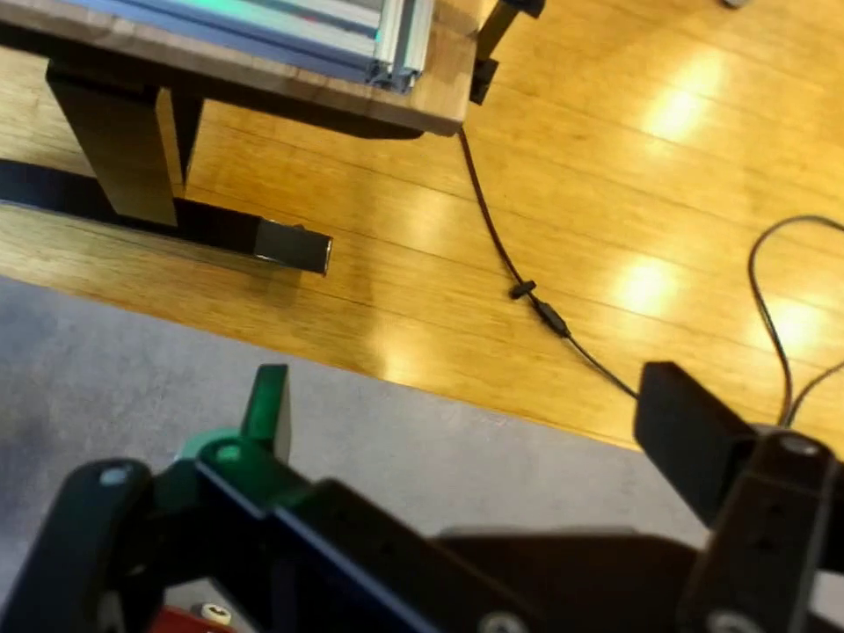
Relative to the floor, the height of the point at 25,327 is 0.0cm.
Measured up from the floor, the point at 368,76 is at 4.9cm.
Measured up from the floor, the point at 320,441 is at 0.0cm.
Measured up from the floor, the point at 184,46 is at 3.7cm.
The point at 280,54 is 4.6cm above the floor.
